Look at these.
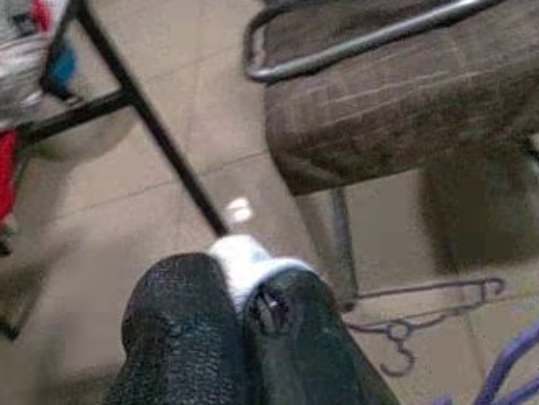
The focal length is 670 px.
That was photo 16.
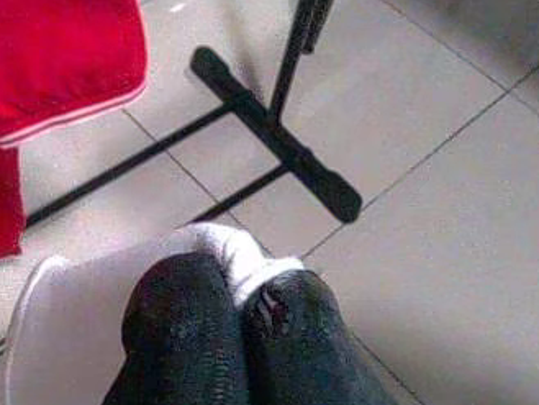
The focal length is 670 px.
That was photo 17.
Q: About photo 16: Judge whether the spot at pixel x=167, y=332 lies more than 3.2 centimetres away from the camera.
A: yes
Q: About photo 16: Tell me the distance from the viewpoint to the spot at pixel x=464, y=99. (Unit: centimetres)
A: Measured from the camera, the spot at pixel x=464, y=99 is 87.7 centimetres away.
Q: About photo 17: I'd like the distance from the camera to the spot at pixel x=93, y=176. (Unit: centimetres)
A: The spot at pixel x=93, y=176 lies at roughly 94.6 centimetres from the camera.
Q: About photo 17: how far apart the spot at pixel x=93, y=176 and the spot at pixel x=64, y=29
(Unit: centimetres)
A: The direct distance between the spot at pixel x=93, y=176 and the spot at pixel x=64, y=29 works out to 59.5 centimetres.
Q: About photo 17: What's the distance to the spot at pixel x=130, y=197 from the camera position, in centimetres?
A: The estimated depth of the spot at pixel x=130, y=197 from the camera is 93.8 centimetres.
